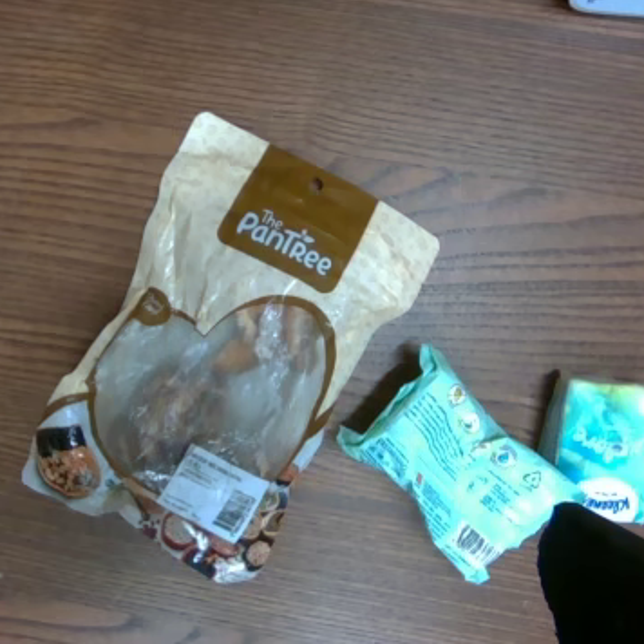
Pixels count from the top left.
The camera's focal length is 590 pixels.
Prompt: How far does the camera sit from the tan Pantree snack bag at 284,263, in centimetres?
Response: 30.5cm.

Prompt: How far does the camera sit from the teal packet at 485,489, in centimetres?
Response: 31.0cm.

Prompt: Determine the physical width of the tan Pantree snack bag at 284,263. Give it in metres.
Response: 0.129m.

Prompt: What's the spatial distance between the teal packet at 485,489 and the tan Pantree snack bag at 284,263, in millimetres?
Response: 160mm.

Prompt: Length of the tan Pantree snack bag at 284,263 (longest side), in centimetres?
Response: 21.7cm.

